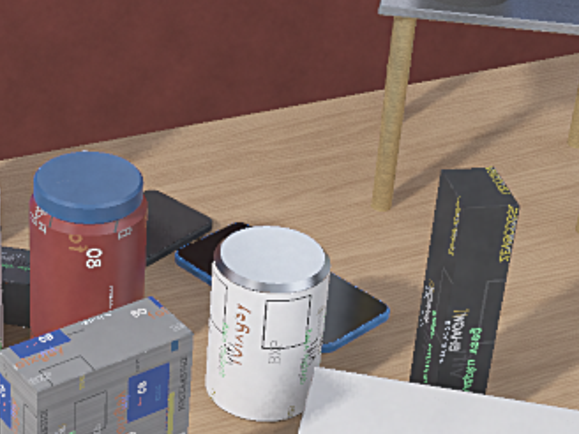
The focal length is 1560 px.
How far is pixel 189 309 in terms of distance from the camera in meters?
1.12

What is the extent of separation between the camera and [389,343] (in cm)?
110.6

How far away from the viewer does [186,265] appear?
45.56 inches

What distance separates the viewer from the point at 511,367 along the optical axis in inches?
43.06

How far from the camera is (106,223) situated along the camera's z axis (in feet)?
3.20

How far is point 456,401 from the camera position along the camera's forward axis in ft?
3.17

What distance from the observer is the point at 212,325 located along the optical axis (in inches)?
39.51

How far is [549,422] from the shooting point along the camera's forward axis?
0.95m

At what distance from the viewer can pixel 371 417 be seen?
0.94 meters
